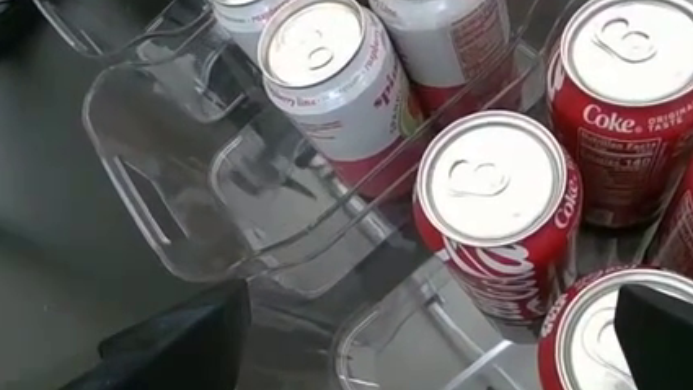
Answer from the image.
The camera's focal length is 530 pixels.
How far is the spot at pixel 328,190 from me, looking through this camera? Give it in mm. approximately 365 mm
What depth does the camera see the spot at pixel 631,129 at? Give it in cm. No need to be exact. approximately 19 cm
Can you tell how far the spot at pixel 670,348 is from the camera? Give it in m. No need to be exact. approximately 0.08 m
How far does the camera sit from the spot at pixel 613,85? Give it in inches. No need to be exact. approximately 7 in
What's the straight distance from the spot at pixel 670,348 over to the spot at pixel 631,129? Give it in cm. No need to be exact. approximately 12 cm
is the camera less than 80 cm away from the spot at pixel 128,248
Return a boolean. true
